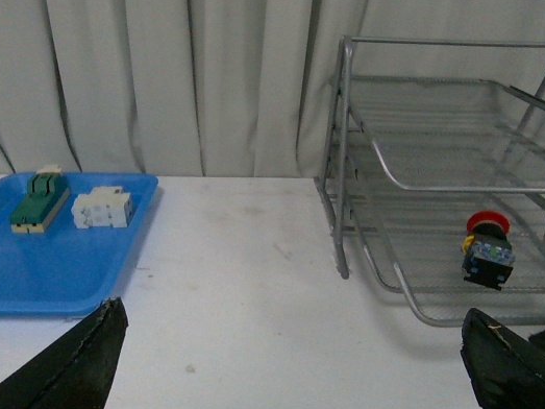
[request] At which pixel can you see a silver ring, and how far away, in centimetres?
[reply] not in view
